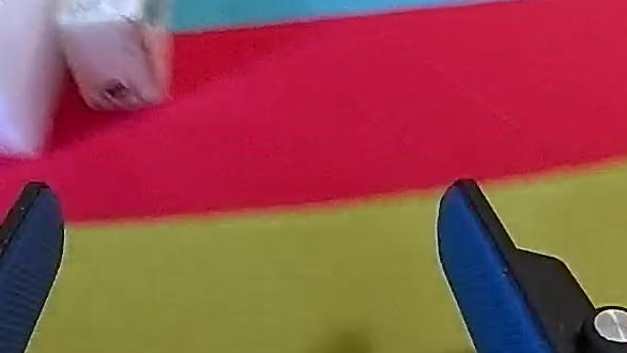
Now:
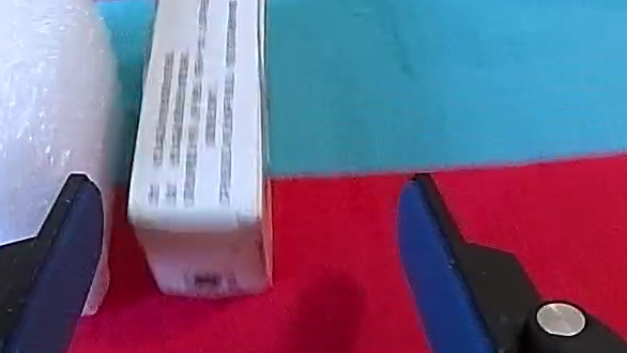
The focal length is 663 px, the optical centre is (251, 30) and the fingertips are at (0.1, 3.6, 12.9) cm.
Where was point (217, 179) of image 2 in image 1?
[114, 1]
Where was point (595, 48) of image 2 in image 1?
out of view
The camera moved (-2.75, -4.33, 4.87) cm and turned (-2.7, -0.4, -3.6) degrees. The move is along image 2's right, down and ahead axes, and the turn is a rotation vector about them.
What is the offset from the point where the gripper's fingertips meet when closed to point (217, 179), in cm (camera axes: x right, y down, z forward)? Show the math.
In image 1: (114, 1)
Lens distortion: small
With the camera's turn undone = (114, 1) rotated by (2.7, 0.4, 3.6) degrees = (121, -39)
Shift in y = -39 - 179 = -218 px
Pixels from centre = -39 - 30 = -69 px
Depth = (focal length * move down - pixels from centre * move ahead) / shift = (663 * (-4.33) - (-69) * 4.87) / (-218) = (-2870.79 - (-336.03)) / (-218) = -2534.76 / (-218) = 11.6 cm
Right of the camera = (x - centre x) * depth / focal length = (217 - 251) * 11.6 / 663 = -0.6 cm
Down from the camera = (y - centre y) * depth / focal length = (179 - 30) * 11.6 / 663 = 2.6 cm
From the fingertips = (right, down, depth) - fingertips = (-0.6, 2.6, 11.6) - (0.1, 3.6, 12.9) = (-0.7, -1.0, -1.3) cm
Between the fingers? maybe
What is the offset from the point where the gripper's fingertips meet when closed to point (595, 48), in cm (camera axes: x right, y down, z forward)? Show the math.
In image 1: out of view, so can't triangulate
Depth by eye ~ 17.2 cm
Right of the camera ~ 9.9 cm
Down from the camera ~ 0.5 cm
From the fingertips = (right, down, depth) - fingertips = (9.9, 0.5, 17.2) - (0.1, 3.6, 12.9) = (9.8, -3.1, 4.3) cm
Between the fingers? no
